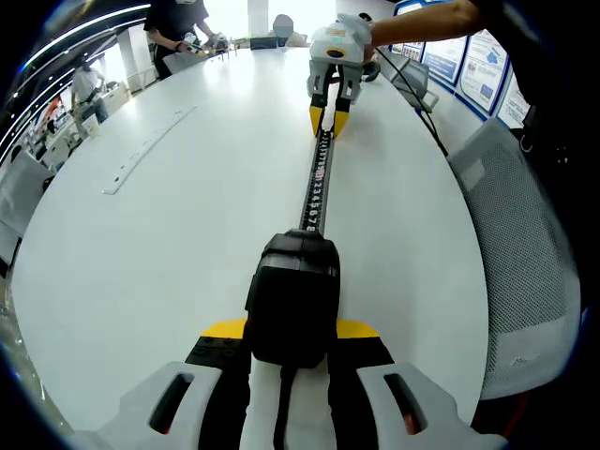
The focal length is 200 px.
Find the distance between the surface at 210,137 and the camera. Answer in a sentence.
From the viewpoint of this photo, the surface at 210,137 is 29.6 cm away.
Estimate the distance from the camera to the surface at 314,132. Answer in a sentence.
From where the picture was taken, the surface at 314,132 is about 28.5 cm away.
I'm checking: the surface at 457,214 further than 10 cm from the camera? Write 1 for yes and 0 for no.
1
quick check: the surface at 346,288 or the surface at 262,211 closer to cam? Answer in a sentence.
Of the two, the surface at 346,288 and the surface at 262,211, the one nearest the camera is the surface at 346,288.
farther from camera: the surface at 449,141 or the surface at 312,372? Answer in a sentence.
Given the surface at 449,141 and the surface at 312,372, the farther one from the lens is the surface at 449,141.
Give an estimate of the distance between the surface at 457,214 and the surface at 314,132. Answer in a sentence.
A straight line from the surface at 457,214 to the surface at 314,132 would be 26.2 cm long.
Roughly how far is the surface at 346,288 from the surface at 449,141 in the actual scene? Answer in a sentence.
The surface at 346,288 and the surface at 449,141 sit about 253.3 cm from each other.
